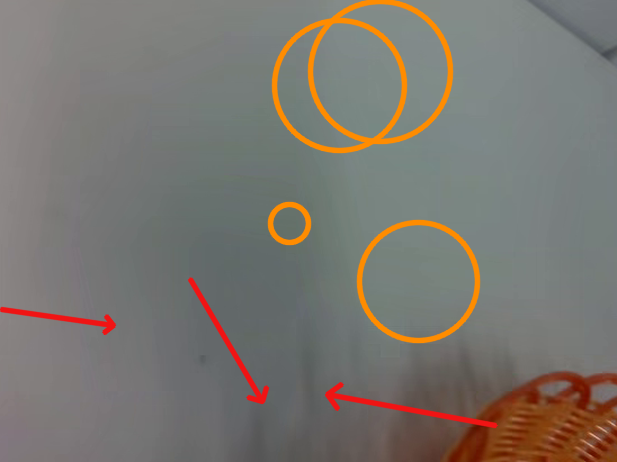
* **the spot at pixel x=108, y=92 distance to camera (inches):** 7.6
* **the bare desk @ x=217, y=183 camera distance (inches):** 8.2
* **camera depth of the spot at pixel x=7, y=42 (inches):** 7.0
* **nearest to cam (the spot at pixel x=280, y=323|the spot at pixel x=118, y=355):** spot at pixel x=118, y=355
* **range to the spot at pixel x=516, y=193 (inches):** 13.2
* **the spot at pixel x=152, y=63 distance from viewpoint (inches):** 8.2
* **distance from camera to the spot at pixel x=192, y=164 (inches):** 8.1
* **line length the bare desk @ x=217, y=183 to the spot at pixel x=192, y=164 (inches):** 0.4
